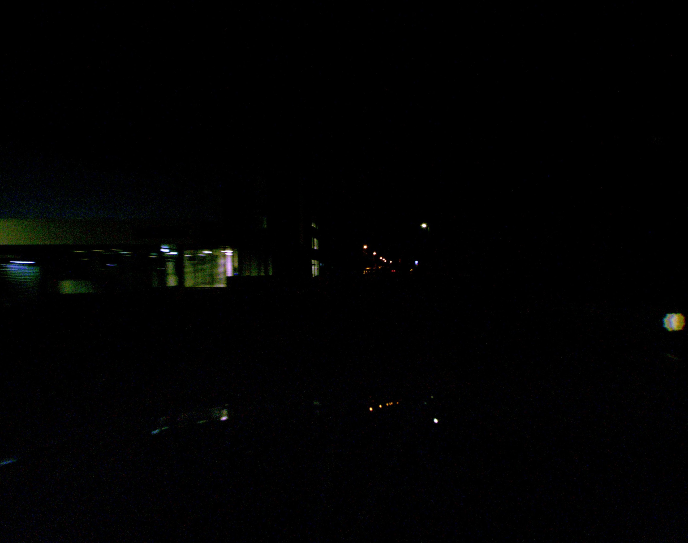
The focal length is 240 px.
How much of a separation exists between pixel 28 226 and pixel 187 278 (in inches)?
353

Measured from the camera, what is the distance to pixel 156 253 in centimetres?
1815

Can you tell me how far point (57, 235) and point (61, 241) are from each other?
436mm

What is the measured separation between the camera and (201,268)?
19.6 m

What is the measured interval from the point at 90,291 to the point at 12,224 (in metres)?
5.54

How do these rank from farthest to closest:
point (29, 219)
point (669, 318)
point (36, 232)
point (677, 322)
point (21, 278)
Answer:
point (29, 219) → point (36, 232) → point (21, 278) → point (669, 318) → point (677, 322)

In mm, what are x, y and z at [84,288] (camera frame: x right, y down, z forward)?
(-18252, 1021, 16892)

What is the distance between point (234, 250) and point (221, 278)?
2464 millimetres

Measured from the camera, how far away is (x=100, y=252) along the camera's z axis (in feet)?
62.7

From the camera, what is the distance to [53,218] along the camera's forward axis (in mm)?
15290

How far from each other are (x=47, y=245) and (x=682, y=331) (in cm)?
2907

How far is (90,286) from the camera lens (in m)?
16.9

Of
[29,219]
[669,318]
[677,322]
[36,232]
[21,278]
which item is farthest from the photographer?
[29,219]

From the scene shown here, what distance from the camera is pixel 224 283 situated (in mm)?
19112

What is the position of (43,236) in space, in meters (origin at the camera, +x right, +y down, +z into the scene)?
(-19.00, -2.38, 15.22)

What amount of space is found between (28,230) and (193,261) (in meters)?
8.87

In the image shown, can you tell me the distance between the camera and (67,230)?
15359 mm

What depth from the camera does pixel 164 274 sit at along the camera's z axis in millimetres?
18694

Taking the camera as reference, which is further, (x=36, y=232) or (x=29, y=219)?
(x=29, y=219)

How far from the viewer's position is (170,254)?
72.1 feet

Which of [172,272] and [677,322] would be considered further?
[172,272]

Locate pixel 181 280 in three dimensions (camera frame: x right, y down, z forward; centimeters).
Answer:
(-1368, 57, 2012)
